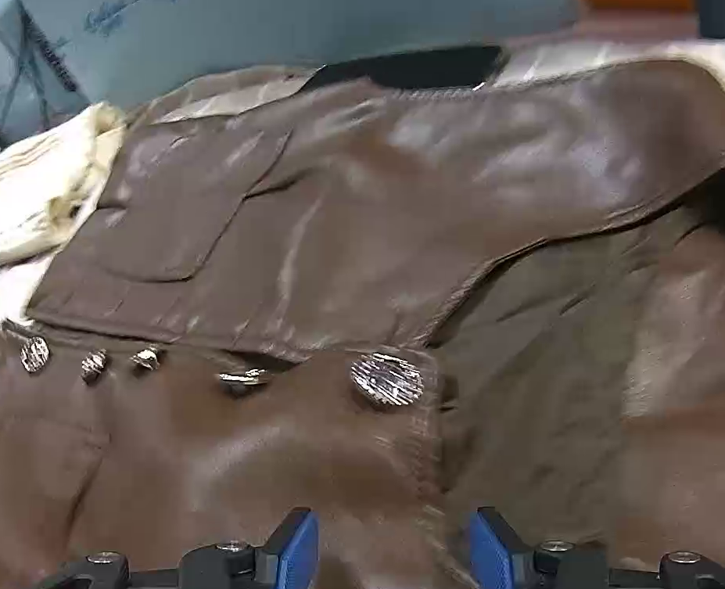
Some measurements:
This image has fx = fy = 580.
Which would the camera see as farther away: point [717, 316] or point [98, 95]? Probably point [98, 95].
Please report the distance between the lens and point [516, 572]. Depth: 84 mm.
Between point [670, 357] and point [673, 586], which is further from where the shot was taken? It would be point [670, 357].
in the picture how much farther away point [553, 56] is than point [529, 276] I'd say 130 mm.
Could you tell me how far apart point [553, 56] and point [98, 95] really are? It's about 477 mm.
